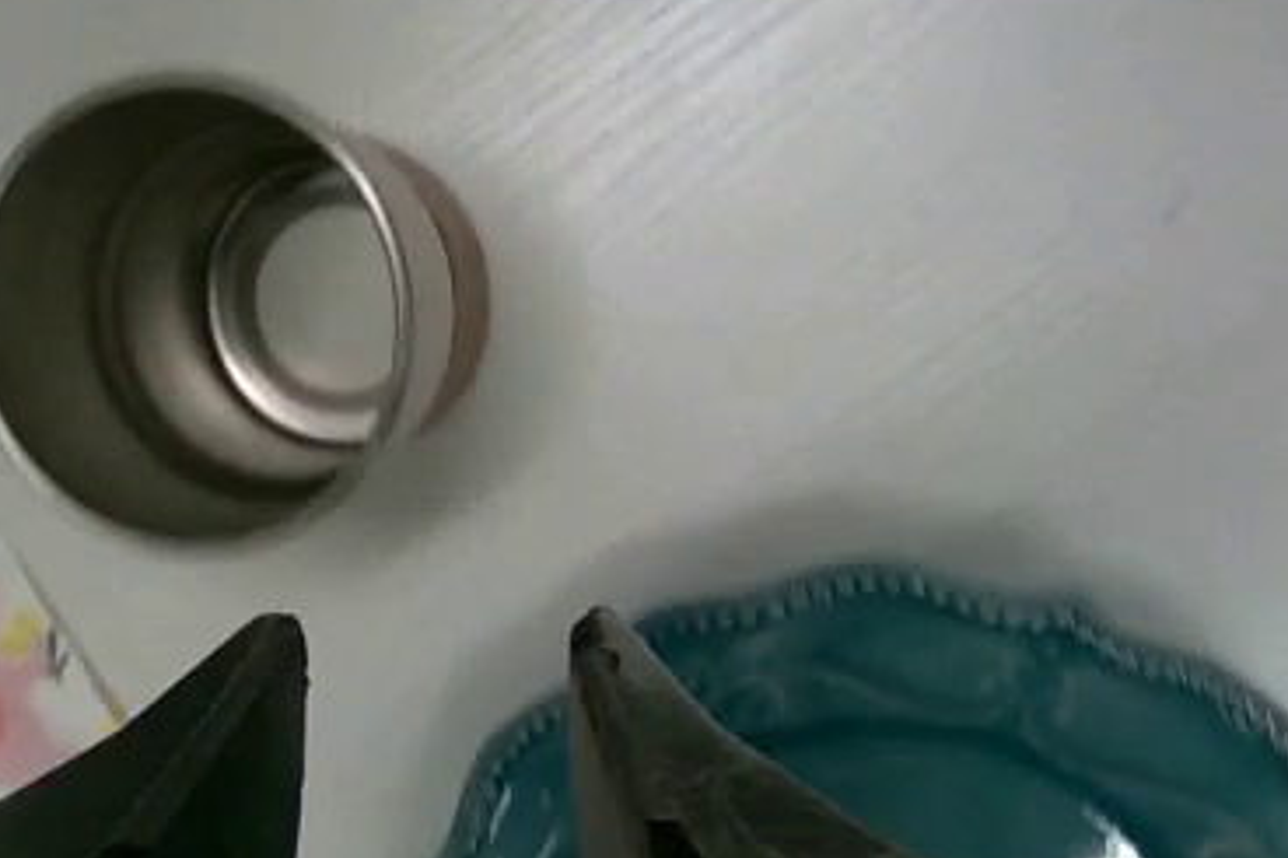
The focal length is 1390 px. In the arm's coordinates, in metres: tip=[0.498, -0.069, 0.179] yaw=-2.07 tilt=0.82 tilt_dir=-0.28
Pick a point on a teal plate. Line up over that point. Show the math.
Teal plate: pixel (1002, 733)
Where the gripper would land: (620, 493)
Offset right in the image ≈ 0.076 m
Offset up in the image ≈ -0.046 m
Image right, in the arm's axes = (cos(yaw), sin(yaw)) = (cos(-2.07), sin(-2.07)) = (-0.479, -0.878)
Image up, in the arm's axes = (-sin(yaw), cos(yaw)) = (0.878, -0.479)
Move = offset right × image right + offset up × image up = 0.076 × (-0.479, -0.878) + (-0.046) × (0.878, -0.479) = (-0.077, -0.045) m
Goal = tip + move = (0.498, -0.069) + (-0.077, -0.045) = (0.421, -0.114) m
Length of the move = √((-0.077)² + (-0.045)²) = 0.089 m
Already lined up (within 0.02 m)? 0.089 ≥ 0.02, so no
